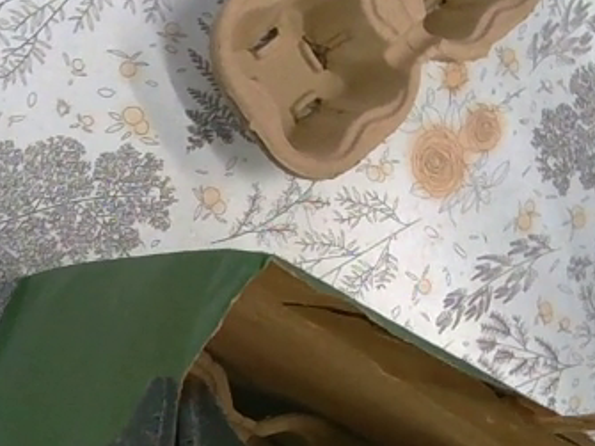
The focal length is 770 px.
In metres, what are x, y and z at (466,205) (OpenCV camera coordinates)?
(0.103, -0.010, 0.501)

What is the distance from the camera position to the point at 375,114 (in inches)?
16.19

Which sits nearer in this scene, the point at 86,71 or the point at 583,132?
the point at 86,71

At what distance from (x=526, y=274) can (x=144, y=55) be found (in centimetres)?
28.6

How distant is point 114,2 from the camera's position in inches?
15.62

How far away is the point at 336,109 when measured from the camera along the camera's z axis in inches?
16.79

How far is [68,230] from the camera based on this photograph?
378 mm

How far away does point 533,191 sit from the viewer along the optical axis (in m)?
0.529

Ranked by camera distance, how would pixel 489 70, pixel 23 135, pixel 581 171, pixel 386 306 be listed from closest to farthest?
1. pixel 23 135
2. pixel 386 306
3. pixel 489 70
4. pixel 581 171

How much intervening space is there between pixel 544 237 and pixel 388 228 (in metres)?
0.124

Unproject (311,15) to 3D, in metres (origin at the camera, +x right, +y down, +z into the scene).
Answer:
(0.006, -0.113, 0.434)

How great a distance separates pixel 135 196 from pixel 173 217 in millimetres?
23

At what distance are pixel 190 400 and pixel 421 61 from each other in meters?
0.334

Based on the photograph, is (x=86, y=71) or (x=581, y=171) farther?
(x=581, y=171)

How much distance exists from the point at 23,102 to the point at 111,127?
4.6cm

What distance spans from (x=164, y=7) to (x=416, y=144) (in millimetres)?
174

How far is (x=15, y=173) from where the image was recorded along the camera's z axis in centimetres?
36.7

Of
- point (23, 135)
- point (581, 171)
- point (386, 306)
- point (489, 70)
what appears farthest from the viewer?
point (581, 171)

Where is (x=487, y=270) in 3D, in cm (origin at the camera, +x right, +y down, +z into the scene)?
(11.9, 3.2, 50.7)

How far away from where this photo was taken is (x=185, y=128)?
0.412 metres

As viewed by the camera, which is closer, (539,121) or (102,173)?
(102,173)

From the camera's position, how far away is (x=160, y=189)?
1.323 feet

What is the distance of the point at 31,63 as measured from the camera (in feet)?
1.226
